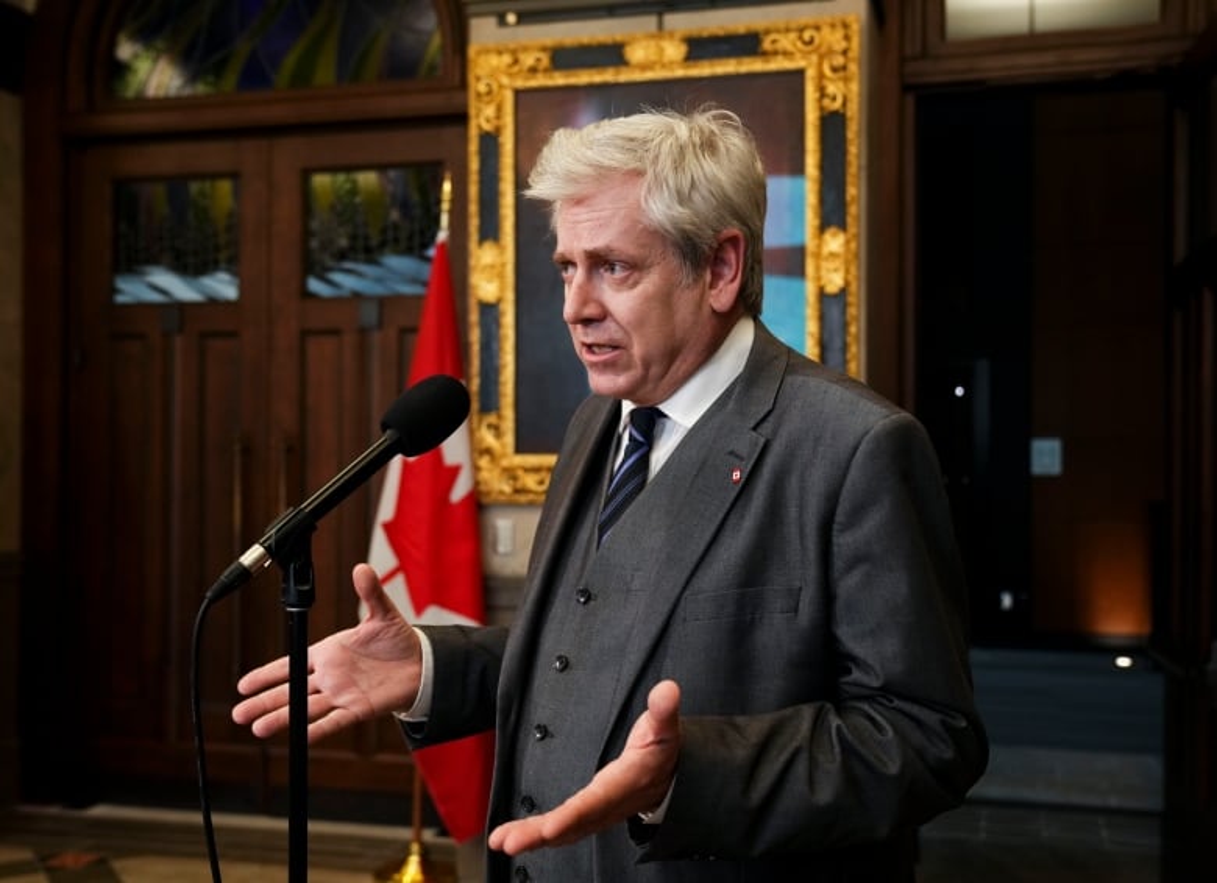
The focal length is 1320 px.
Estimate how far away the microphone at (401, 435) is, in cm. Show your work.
Opposite edges: (210, 604), (442, 374)
Actual size across the line of sight ≈ 34.7 cm
Apparent size = √((442 - 210)² + (604 - 374)²) = 327 px
Distance = focal length × actual size / apparent size = 1320 × 34.7 / 327 = 140.1 cm
